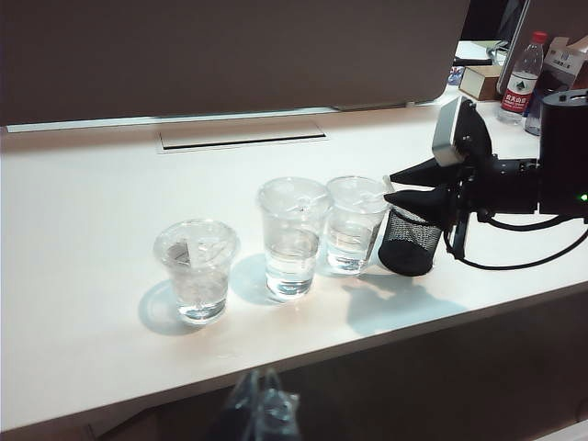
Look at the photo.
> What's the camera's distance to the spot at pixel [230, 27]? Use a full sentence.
The camera depth at the spot at pixel [230, 27] is 0.909 m.
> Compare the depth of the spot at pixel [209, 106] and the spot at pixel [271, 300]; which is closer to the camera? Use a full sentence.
The spot at pixel [209, 106] and the spot at pixel [271, 300] differ in depth, and the closer of them is the spot at pixel [271, 300].
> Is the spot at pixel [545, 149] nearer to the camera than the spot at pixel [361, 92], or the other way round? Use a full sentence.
Comparing how far the spot at pixel [361, 92] and the spot at pixel [545, 149] are from the camera, the nearer is the spot at pixel [545, 149].
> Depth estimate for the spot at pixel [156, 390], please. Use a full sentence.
Looking through the camera, the spot at pixel [156, 390] is about 0.448 m away.
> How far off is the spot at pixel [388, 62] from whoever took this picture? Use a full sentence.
The camera sees the spot at pixel [388, 62] at a depth of 1.093 m.
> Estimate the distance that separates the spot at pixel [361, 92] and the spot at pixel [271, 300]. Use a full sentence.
The Euclidean distance from the spot at pixel [361, 92] to the spot at pixel [271, 300] measures 0.748 m.
